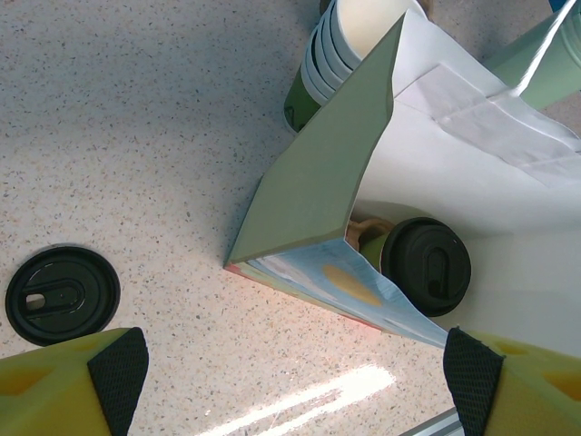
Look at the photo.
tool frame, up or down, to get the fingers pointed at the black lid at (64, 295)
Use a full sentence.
In the gripper's frame, the vertical direction toward the black lid at (64, 295) is down.
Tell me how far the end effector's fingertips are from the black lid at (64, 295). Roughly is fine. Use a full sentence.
The distance separating the black lid at (64, 295) from the fingertips is 30 centimeters.
